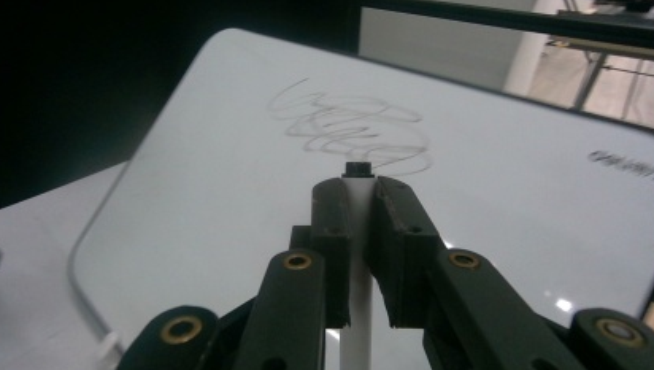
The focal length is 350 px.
<question>Estimate the distance from the camera to the point at column 392, row 208.</question>
<answer>8.6 centimetres</answer>
<question>Give a pixel on the scribbled whiteboard, and its distance along the optical axis in centimetres.</question>
<answer>column 230, row 204, 27.7 centimetres</answer>
